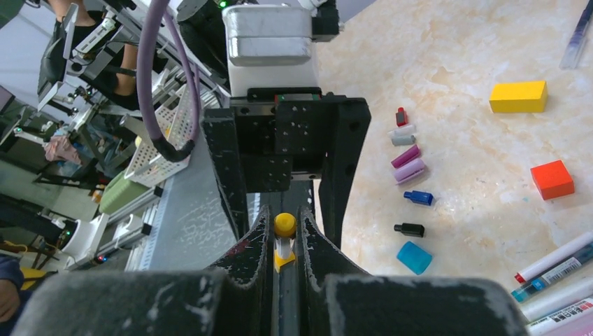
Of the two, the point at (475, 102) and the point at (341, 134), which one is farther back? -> point at (475, 102)
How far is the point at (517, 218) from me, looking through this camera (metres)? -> 0.304
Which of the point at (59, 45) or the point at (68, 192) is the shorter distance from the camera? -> point at (59, 45)
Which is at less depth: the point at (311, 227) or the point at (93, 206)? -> point at (311, 227)
